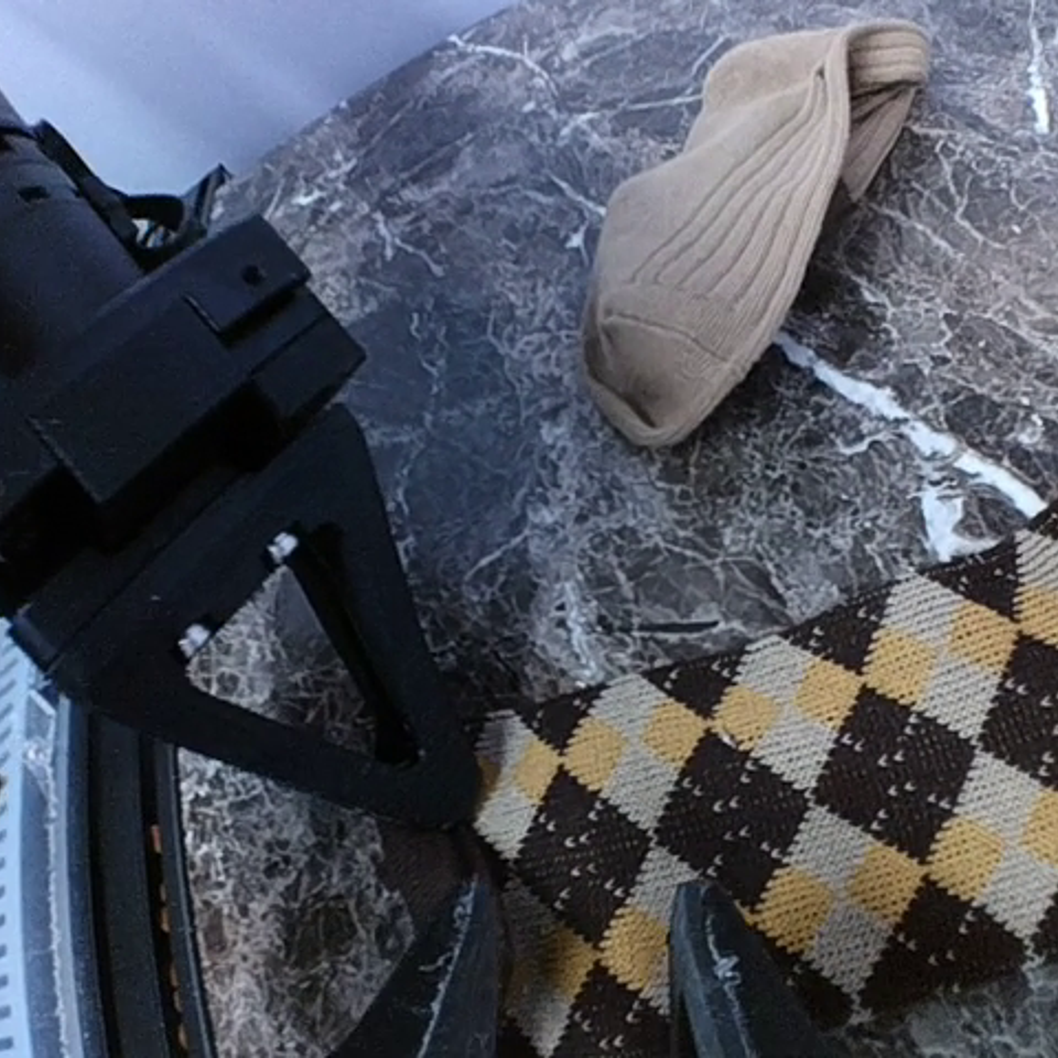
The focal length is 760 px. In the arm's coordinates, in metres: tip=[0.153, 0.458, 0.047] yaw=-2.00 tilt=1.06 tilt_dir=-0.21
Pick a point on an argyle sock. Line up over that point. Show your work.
Argyle sock: pixel (935, 752)
Spot straight below the gripper: (659, 925)
Error right in the picture ≈ 0.051 m
Error up in the picture ≈ 0.023 m
Picture right, in the arm's axes = (cos(yaw), sin(yaw)) = (cos(-2.00), sin(-2.00)) = (-0.416, -0.909)
Picture up, in the arm's axes = (-sin(yaw), cos(yaw)) = (0.909, -0.416)
Move = error right × picture right + error up × picture up = 0.051 × (-0.416, -0.909) + 0.023 × (0.909, -0.416) = (0.000, -0.056) m
Target = tip + move = (0.153, 0.458) + (0.000, -0.056) = (0.153, 0.402) m
Length of the move = √(0.000² + (-0.056)²) = 0.056 m
Lined up already (within 0.02 m)? 0.056 ≥ 0.02, so no
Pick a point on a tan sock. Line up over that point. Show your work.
Tan sock: pixel (726, 232)
Spot straight below the gripper: (659, 925)
Error right in the picture ≈ 0.032 m
Error up in the picture ≈ 0.146 m
Picture right, in the arm's axes = (cos(yaw), sin(yaw)) = (cos(-2.00), sin(-2.00)) = (-0.416, -0.909)
Picture up, in the arm's axes = (-sin(yaw), cos(yaw)) = (0.909, -0.416)
Move = error right × picture right + error up × picture up = 0.032 × (-0.416, -0.909) + 0.146 × (0.909, -0.416) = (0.119, -0.090) m
Target = tip + move = (0.153, 0.458) + (0.119, -0.090) = (0.272, 0.368) m
Length of the move = √(0.119² + (-0.090)²) = 0.149 m
Lined up already (within 0.02 m)? 0.149 ≥ 0.02, so no
